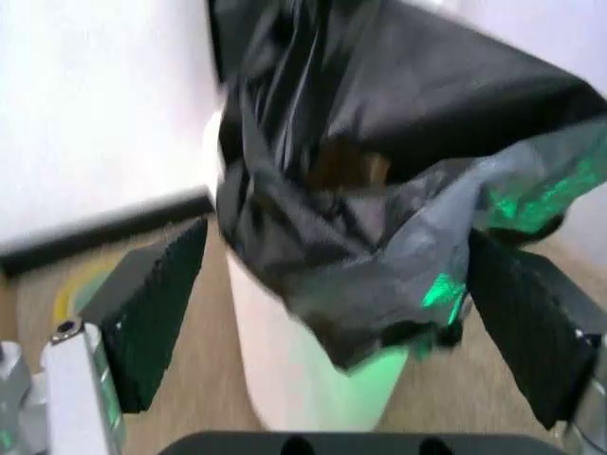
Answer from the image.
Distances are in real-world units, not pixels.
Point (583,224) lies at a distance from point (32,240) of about 95.6 centimeters.
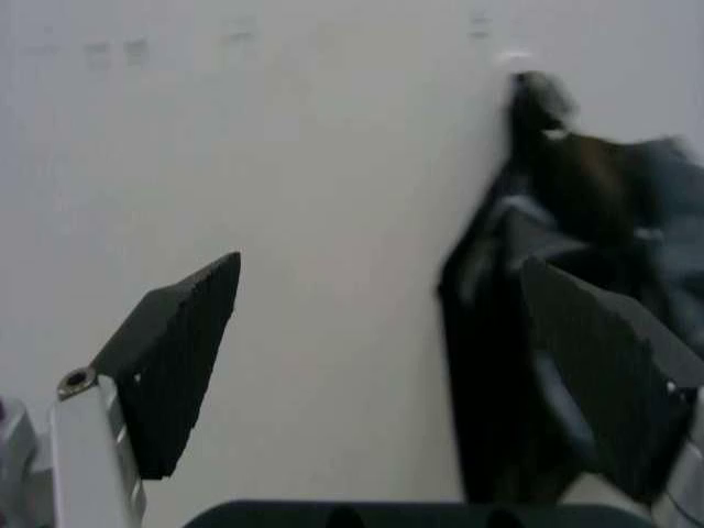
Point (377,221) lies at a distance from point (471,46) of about 19.4 centimeters.
